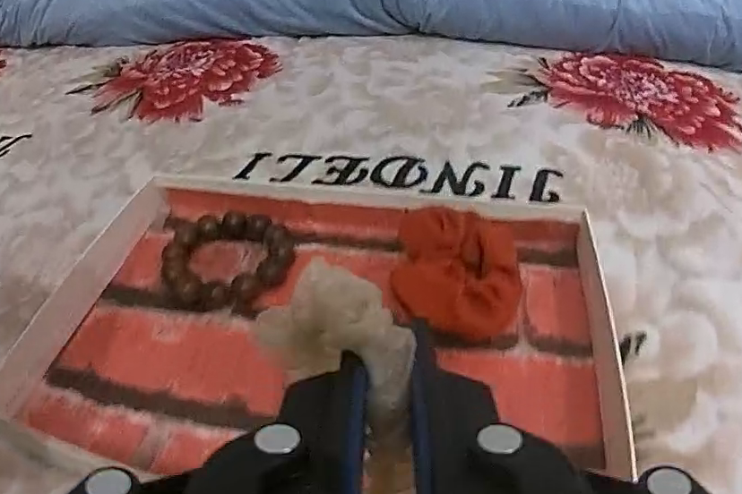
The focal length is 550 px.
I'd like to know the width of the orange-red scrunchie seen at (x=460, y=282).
7.3cm.
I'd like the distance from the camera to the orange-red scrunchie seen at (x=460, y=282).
30.9cm.
